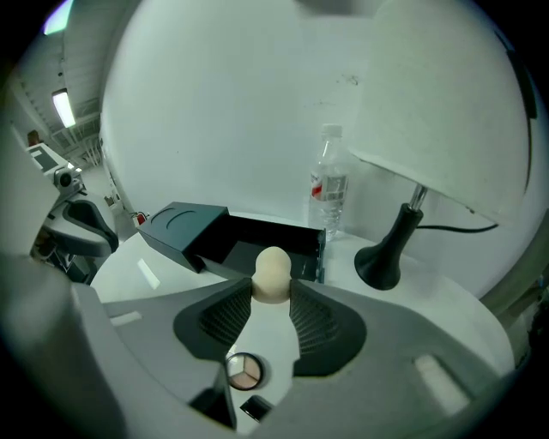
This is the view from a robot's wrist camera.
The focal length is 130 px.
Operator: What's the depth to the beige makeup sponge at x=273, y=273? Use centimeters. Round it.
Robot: 12 cm.
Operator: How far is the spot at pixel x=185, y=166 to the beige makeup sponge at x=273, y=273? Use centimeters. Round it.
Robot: 52 cm.
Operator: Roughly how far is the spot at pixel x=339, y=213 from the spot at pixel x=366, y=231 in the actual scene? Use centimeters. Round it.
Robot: 11 cm.
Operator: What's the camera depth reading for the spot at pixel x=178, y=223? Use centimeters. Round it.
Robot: 27 cm.
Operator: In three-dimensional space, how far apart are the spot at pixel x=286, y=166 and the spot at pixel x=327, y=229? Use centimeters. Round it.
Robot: 16 cm.
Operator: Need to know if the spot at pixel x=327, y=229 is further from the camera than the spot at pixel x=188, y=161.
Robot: Nope.
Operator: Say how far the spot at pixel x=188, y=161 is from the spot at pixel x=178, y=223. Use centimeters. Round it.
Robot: 27 cm.
